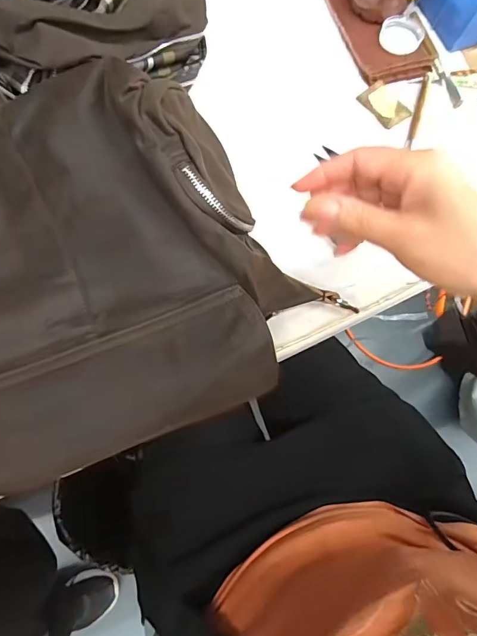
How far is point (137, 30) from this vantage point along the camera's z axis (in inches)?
12.15

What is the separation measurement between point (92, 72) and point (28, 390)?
222mm

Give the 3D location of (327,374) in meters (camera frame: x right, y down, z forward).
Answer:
(0.106, 0.066, 0.494)

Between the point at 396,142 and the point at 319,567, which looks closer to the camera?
the point at 319,567

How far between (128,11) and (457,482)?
560mm

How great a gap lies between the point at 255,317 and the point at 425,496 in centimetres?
28.8

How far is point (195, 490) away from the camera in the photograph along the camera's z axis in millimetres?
461

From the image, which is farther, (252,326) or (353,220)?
(252,326)

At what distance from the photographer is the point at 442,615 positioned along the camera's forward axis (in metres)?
0.229

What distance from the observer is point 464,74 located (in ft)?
1.267

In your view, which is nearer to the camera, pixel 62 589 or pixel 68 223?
pixel 68 223

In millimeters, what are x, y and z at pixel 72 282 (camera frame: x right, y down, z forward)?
(-123, -27, 290)

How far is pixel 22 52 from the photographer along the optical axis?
27.3cm

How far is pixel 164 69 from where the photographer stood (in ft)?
1.131

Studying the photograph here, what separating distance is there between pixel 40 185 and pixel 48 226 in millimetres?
30

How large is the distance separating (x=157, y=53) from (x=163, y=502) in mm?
445

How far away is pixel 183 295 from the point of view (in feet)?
0.943

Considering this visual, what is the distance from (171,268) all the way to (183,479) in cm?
27.6

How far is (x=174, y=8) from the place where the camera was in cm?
33.0

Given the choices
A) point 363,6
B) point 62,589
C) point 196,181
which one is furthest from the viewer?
point 62,589

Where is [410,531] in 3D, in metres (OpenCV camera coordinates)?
(0.148, 0.183, 0.369)

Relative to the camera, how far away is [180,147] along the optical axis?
27.1cm

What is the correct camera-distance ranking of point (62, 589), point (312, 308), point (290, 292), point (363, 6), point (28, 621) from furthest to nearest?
point (62, 589), point (28, 621), point (363, 6), point (312, 308), point (290, 292)
